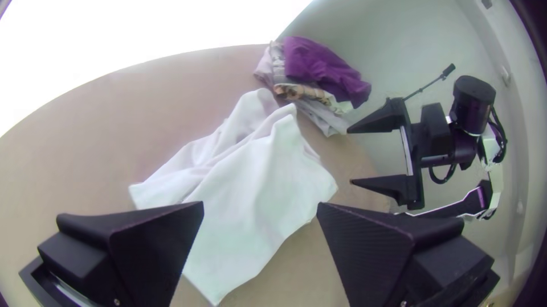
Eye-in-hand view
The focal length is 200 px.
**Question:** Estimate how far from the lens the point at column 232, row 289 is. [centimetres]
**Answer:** I'd say 24.7 centimetres.

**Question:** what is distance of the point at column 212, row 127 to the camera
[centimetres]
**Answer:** The depth is 33.9 centimetres.

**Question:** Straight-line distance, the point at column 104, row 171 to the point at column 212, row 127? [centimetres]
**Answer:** approx 19.8 centimetres

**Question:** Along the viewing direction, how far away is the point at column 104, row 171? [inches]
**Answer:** Around 8.3 inches.

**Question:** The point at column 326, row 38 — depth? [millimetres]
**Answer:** I'd estimate 1330 millimetres.

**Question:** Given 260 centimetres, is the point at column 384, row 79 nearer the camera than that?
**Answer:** yes

